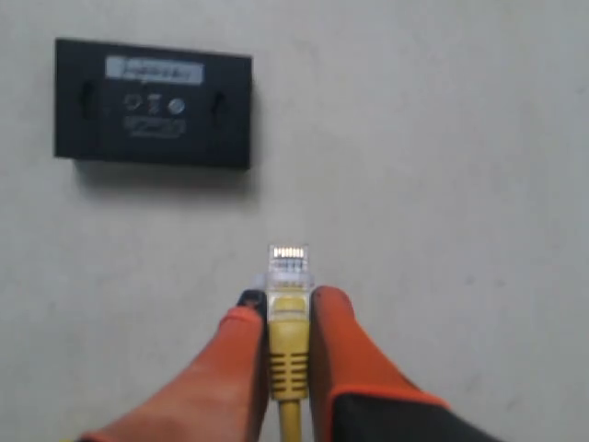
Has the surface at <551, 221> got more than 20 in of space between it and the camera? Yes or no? no
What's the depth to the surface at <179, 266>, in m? 0.227 m
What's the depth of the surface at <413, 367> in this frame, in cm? 24.6 cm
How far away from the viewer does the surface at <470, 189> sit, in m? 0.247 m
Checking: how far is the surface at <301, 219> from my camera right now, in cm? 23.3 cm
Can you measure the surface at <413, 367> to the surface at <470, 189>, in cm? 10.1 cm
